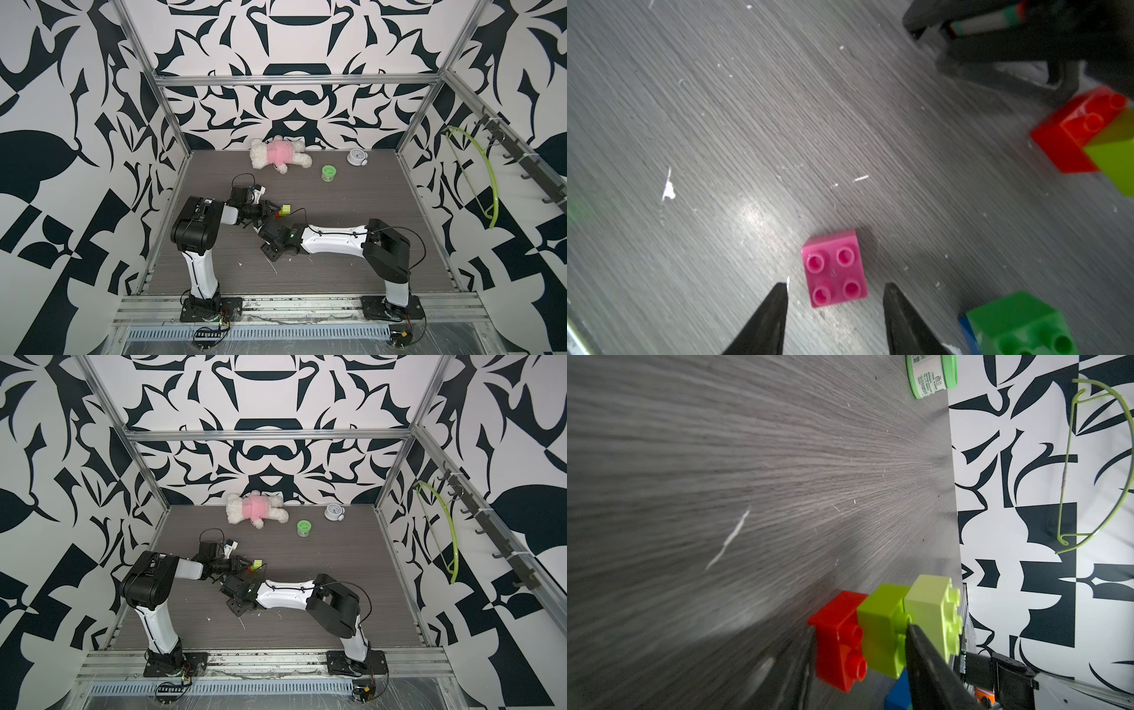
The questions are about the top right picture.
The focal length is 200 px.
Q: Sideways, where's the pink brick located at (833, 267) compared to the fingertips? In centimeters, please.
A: left: 0.5
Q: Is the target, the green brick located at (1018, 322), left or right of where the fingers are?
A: right
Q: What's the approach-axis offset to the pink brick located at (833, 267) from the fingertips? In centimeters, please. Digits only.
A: 1.1
